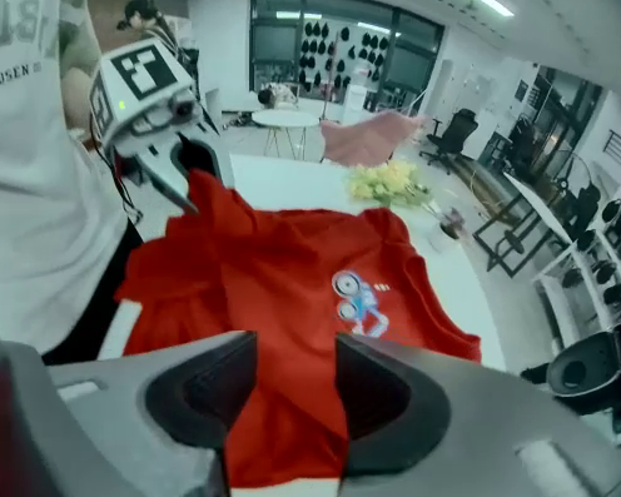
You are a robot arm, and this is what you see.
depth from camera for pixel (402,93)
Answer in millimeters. 3010
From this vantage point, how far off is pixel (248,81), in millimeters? 2786
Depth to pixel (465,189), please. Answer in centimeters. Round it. 256
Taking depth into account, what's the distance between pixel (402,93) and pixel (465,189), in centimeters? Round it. 230
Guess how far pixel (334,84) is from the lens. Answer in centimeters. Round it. 302
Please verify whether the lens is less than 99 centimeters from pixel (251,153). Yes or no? no
